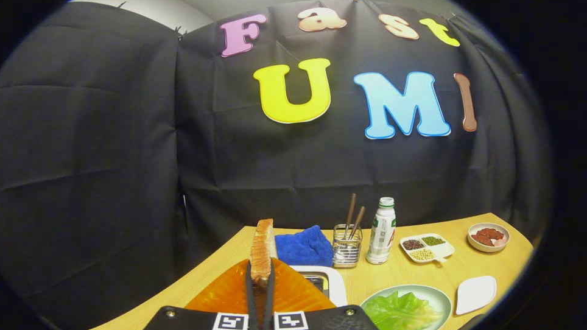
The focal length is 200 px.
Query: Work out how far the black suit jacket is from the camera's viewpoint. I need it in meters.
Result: not in frame
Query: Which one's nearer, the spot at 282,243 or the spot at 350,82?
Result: the spot at 282,243
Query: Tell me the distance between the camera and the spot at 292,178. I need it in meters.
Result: around 0.736 m
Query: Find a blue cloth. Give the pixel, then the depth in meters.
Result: 304,245, 0.484 m
